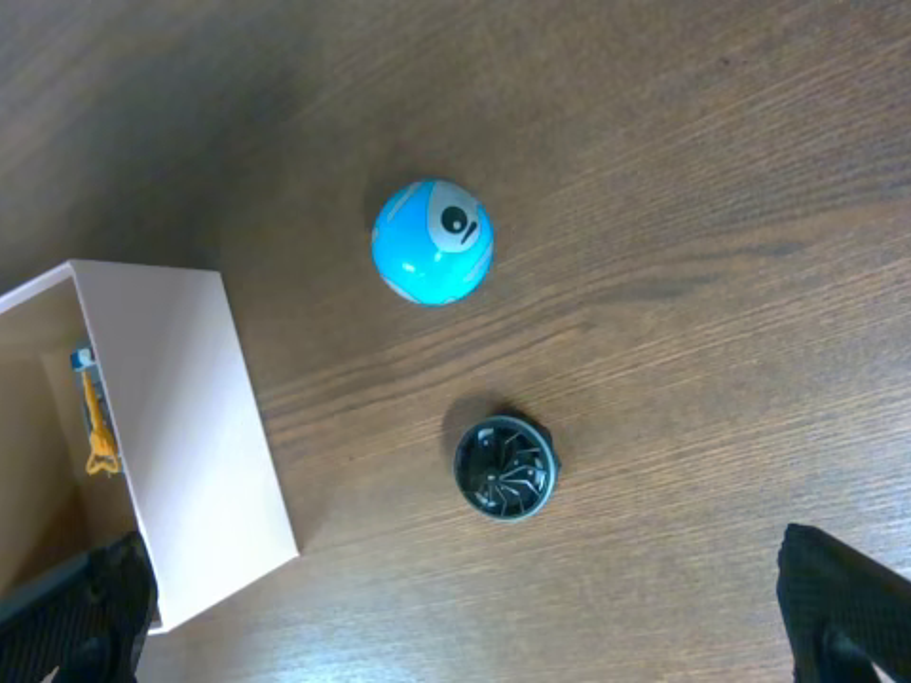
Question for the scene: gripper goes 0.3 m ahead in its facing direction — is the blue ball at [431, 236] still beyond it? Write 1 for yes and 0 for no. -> 0
